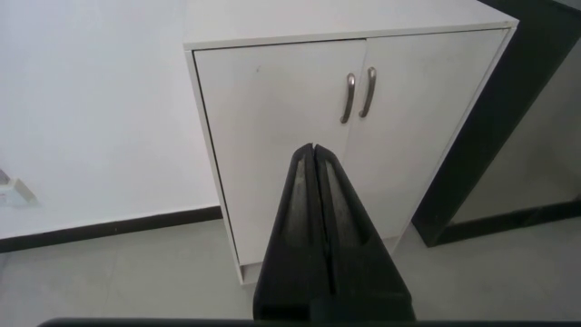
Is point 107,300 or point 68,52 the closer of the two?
point 68,52

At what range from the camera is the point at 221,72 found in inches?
15.59

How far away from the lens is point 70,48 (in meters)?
0.602

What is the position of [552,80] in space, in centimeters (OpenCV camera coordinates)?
(50.9, -16.7, 57.3)

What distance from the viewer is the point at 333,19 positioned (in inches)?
16.78

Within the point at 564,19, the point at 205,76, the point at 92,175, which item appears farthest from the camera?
the point at 92,175

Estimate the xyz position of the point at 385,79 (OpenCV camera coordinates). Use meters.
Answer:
(0.153, -0.139, 0.474)

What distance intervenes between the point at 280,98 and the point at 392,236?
63.7cm

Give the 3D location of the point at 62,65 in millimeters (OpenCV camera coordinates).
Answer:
(-474, -211, 620)

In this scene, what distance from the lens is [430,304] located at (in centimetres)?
92.1

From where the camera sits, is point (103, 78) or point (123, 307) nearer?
point (103, 78)

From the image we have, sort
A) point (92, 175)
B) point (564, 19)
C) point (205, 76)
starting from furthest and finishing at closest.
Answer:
point (92, 175), point (564, 19), point (205, 76)

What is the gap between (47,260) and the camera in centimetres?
95.5

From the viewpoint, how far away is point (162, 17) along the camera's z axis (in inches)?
23.38

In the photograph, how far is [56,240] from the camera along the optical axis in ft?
3.202

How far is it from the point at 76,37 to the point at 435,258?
116.7 centimetres

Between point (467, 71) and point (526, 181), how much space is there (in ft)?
1.816

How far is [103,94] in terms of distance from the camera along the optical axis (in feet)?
2.227

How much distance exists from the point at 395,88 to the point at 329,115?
0.117 metres

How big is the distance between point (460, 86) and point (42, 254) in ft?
4.163

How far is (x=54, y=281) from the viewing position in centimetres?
91.9

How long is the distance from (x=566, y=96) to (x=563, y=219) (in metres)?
0.798
